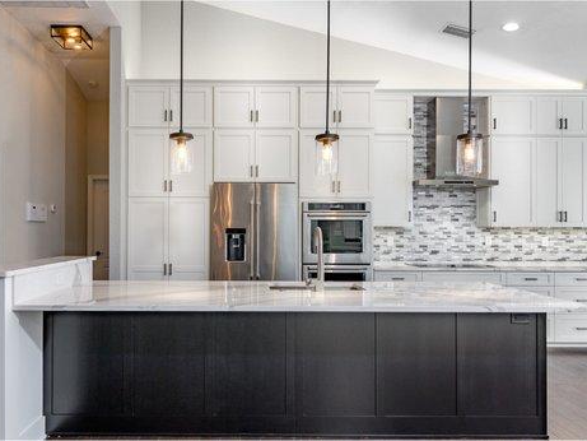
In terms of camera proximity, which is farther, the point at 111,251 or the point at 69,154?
the point at 69,154

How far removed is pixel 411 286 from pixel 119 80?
3531 mm

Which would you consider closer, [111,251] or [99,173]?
[111,251]

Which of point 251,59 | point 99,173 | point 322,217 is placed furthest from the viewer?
point 99,173

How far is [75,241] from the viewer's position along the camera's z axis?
6059 mm

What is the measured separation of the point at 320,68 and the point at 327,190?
1692 millimetres

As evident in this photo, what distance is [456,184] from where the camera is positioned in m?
4.82

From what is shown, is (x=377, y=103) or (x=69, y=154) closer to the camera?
(x=377, y=103)

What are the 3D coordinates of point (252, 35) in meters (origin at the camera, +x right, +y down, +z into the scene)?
(-0.48, -2.21, 5.41)

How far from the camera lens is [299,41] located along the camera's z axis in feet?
17.7

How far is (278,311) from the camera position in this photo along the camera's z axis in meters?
2.57

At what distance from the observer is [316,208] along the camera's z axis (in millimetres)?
4616

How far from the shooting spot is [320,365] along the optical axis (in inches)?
104

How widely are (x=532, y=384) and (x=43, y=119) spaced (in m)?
5.25

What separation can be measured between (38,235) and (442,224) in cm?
453

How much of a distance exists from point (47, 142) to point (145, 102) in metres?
1.36

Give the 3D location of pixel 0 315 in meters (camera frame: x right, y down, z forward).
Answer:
(-1.50, 0.48, 2.36)

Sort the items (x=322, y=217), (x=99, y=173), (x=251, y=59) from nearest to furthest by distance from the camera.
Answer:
(x=322, y=217)
(x=251, y=59)
(x=99, y=173)

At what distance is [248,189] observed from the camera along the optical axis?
4556 mm

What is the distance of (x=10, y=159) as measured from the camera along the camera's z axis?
4.39 metres

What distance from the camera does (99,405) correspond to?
2674 millimetres

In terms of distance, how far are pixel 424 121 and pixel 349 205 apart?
5.00 ft

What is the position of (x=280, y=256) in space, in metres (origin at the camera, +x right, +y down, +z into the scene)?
(-0.13, 0.37, 4.55)
